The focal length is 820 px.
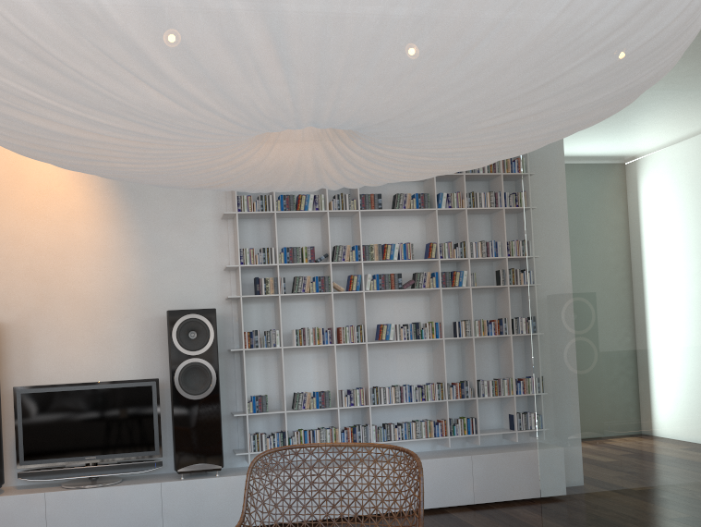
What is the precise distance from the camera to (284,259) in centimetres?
511

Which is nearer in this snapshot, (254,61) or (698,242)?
(254,61)

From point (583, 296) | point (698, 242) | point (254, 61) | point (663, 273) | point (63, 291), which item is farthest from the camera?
point (63, 291)

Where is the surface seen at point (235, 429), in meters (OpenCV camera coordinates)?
(-0.74, 1.06, 5.13)

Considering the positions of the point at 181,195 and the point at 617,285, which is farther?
the point at 181,195

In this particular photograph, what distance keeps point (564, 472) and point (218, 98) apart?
2277mm

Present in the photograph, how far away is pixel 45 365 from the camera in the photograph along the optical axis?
16.1 ft

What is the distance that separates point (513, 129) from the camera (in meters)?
1.52

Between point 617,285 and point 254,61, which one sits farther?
point 617,285

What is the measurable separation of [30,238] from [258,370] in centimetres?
161

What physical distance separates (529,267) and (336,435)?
2.23 m

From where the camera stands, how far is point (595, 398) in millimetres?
2796

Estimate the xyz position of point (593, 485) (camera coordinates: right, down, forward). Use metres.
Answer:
(0.85, 0.77, 2.81)

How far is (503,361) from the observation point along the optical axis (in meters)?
5.50

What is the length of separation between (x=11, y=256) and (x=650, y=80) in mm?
4301

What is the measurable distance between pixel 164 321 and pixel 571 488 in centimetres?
295

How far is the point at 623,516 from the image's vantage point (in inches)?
103

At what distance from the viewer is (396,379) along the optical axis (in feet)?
17.7

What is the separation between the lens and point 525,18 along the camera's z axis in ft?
3.68

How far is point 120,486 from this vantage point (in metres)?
4.60

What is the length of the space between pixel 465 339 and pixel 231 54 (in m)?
4.49

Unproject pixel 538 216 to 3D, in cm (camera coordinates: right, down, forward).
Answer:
(73, -18, 319)

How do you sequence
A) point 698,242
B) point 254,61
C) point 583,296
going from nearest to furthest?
point 254,61, point 698,242, point 583,296
